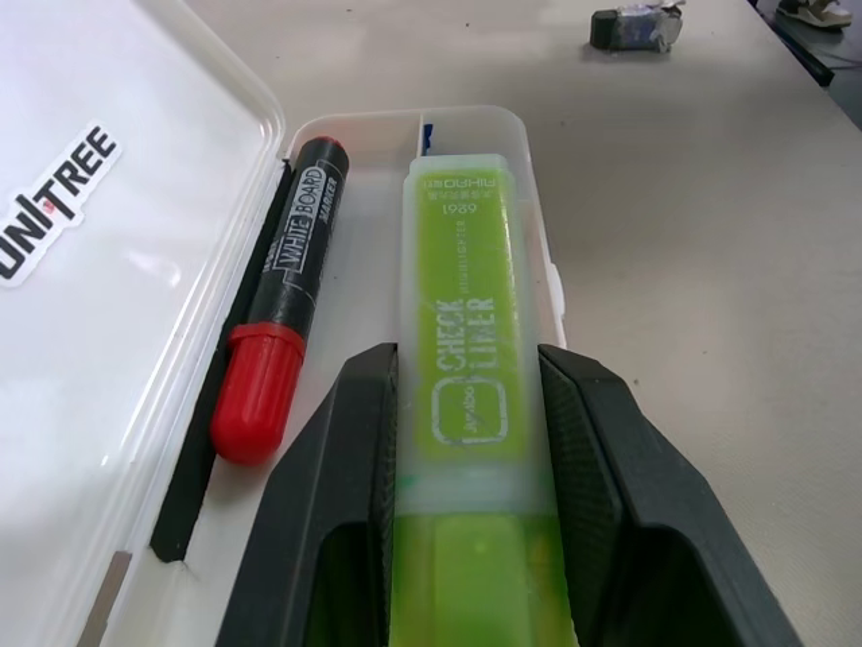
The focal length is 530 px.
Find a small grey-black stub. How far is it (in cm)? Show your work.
Pixel: (635, 23)
Endpoints: (590, 26), (680, 26)
Apparent span = 680 - 590 = 90 px
True span ~ 4.1 cm
Distance from the camera = focal length * true span / apparent span = 530 * 4.1 / 90 = 24.1 cm
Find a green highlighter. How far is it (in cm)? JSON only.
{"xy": [465, 365], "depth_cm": 8.8}
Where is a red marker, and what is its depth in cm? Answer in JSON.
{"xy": [275, 365], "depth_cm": 12.5}
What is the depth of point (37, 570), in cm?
8.9
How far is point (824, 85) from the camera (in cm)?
22.4
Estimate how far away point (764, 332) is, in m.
0.14
